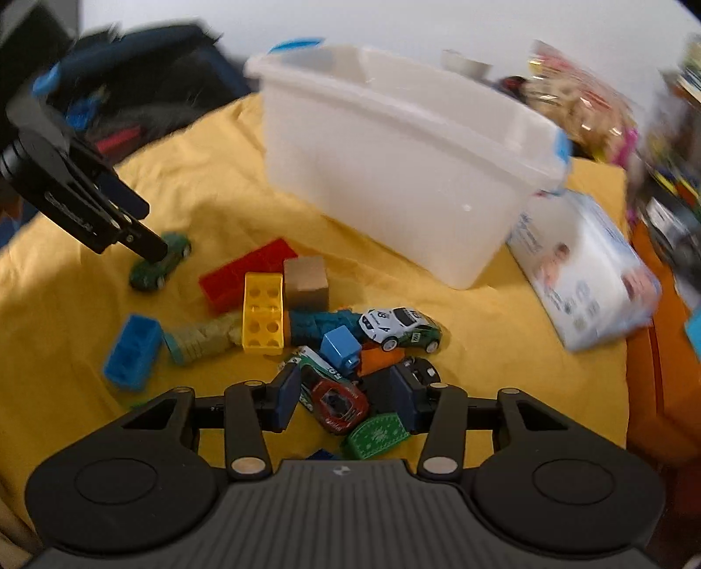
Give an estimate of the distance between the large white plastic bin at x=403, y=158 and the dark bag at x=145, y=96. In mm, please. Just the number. 964
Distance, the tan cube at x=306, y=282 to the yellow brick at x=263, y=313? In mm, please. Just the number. 38
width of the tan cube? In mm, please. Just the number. 30
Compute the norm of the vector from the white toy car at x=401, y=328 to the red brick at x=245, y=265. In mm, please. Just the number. 118
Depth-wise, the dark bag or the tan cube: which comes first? tan cube
